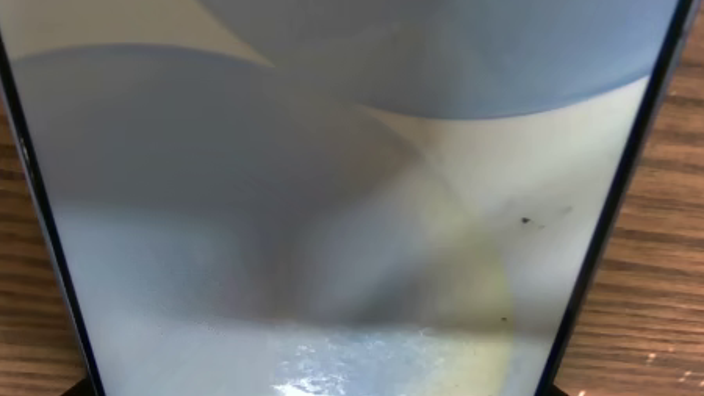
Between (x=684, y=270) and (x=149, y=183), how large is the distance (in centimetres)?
8.1

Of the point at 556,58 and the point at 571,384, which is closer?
the point at 556,58

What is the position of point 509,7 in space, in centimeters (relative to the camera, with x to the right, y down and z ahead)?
(1.7, -2.0, 5.6)

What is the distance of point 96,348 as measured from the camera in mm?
75

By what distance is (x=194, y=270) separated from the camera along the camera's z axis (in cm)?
6.9

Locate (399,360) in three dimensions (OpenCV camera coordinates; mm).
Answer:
(7, 25, 79)

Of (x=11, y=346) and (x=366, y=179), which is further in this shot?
(x=11, y=346)

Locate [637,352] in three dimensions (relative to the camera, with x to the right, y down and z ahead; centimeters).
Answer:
(5.0, 2.7, 9.0)

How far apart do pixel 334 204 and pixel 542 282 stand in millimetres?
33

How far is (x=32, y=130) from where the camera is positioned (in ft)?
0.20

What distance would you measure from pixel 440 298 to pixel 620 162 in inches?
1.16

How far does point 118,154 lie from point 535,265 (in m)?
0.06

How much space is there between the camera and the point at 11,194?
0.07 meters

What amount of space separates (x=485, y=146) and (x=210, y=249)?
0.125 feet

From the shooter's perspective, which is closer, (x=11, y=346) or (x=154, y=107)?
(x=154, y=107)

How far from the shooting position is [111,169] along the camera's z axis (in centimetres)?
6.2

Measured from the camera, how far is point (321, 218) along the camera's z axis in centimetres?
6.7

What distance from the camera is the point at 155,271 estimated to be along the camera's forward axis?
2.71 inches

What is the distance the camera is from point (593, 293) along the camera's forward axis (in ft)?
0.27

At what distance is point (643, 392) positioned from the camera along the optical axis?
95 mm
